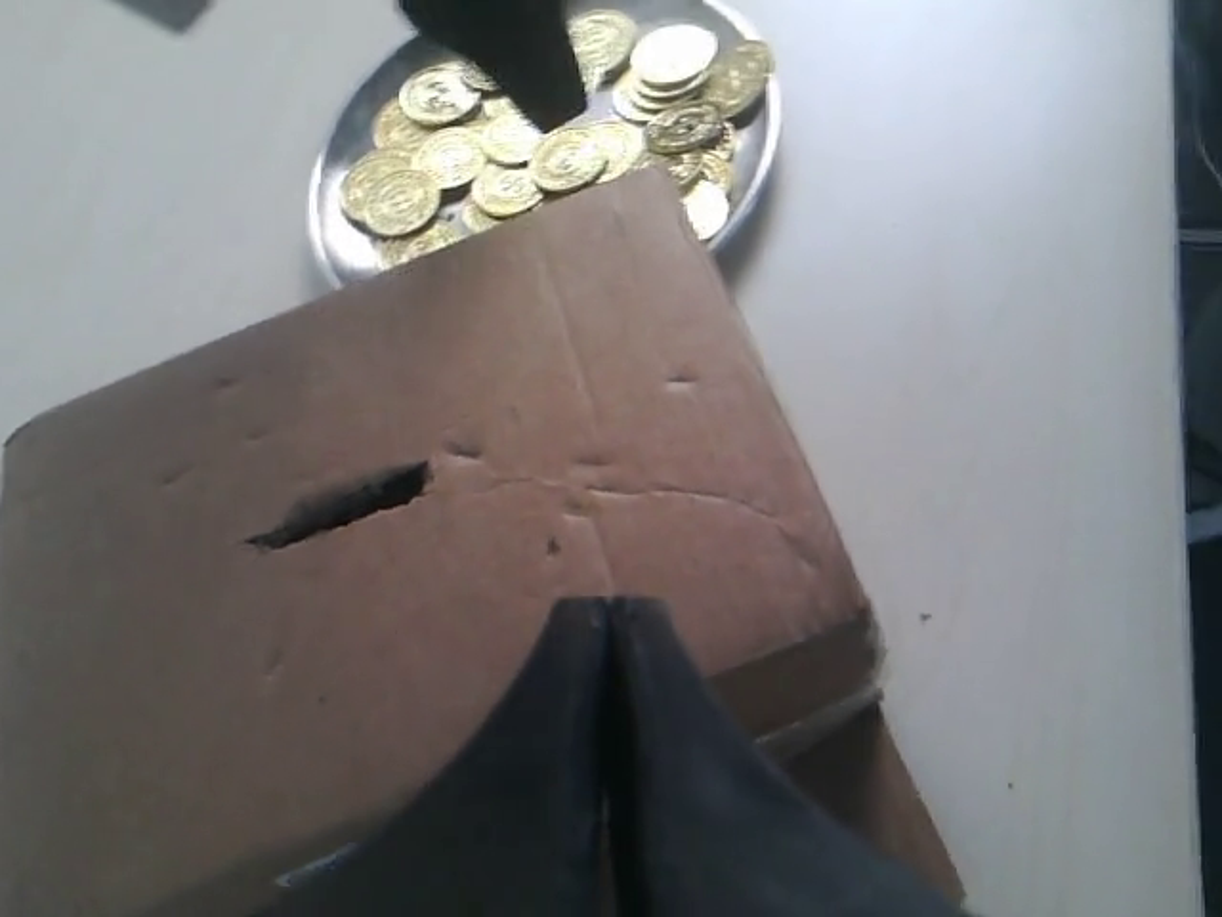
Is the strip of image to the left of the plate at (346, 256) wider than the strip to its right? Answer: No
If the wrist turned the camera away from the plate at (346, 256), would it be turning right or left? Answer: Right
